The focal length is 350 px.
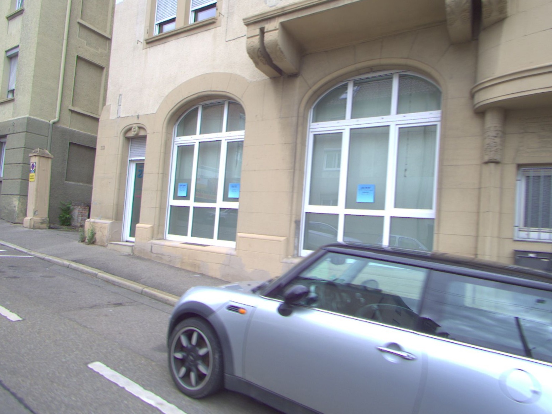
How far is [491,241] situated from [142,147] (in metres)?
8.24

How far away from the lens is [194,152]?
28.7ft

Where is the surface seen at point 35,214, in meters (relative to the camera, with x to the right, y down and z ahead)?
(-7.80, 0.25, 11.79)

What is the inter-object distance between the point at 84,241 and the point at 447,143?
9252 mm

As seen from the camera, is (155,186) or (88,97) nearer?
(155,186)

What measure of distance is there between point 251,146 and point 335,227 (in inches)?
90.0

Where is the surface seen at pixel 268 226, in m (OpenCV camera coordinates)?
(-0.14, 0.35, 6.68)

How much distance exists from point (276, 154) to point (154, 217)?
3622 mm

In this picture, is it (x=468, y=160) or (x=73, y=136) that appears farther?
(x=73, y=136)

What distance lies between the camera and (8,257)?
25.0 ft

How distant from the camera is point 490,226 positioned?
14.9 ft

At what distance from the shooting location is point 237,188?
7620 mm

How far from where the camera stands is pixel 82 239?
979 cm

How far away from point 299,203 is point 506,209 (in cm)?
328

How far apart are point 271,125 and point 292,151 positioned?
2.35ft

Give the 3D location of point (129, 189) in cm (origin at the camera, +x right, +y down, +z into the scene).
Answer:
(-395, -45, 971)

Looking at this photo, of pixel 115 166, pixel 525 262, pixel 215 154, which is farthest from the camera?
pixel 115 166

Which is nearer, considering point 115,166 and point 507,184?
point 507,184

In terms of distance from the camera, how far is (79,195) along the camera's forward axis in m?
13.9

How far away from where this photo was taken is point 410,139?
600cm

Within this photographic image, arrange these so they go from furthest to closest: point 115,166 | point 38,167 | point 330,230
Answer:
point 38,167 → point 115,166 → point 330,230

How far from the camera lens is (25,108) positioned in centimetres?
1277

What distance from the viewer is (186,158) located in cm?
891
